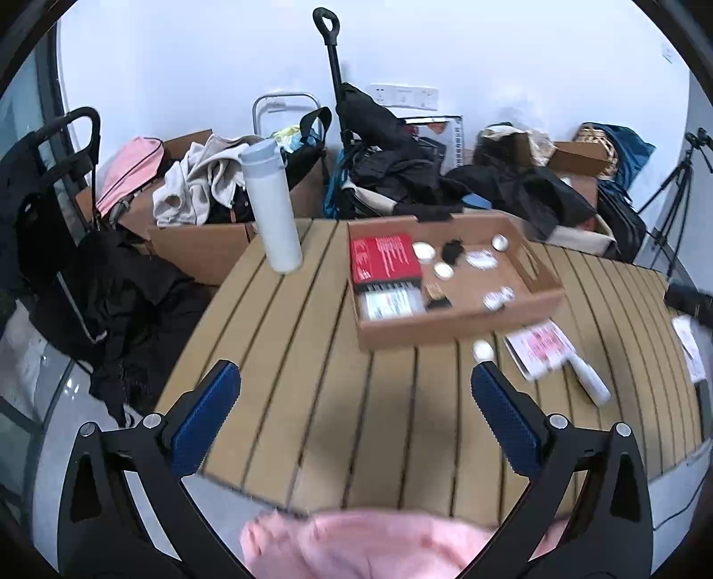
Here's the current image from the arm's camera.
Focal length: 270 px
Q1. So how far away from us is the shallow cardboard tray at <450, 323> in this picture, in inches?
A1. About 12.7 inches.

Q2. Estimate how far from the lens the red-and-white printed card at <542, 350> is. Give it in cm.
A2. About 31.1 centimeters.

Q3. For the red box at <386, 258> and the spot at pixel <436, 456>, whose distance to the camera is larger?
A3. The red box at <386, 258>.

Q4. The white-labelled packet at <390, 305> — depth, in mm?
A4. About 355 millimeters.

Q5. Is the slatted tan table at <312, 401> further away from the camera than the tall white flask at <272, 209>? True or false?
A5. False.

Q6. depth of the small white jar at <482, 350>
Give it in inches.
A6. About 13.2 inches.

